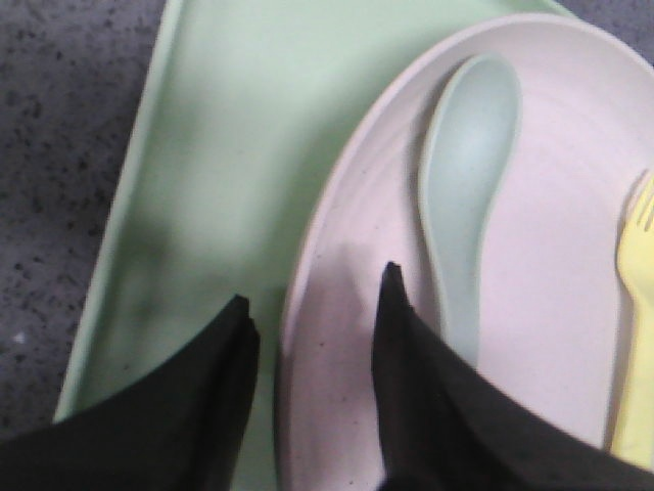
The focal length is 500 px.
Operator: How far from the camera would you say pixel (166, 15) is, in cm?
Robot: 11.8 cm
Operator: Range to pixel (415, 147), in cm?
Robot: 16.1 cm
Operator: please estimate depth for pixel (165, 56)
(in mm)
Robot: 118 mm
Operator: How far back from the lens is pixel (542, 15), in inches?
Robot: 6.3 in
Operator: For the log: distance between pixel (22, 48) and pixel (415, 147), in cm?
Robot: 10.8 cm
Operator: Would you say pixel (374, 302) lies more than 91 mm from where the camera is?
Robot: yes
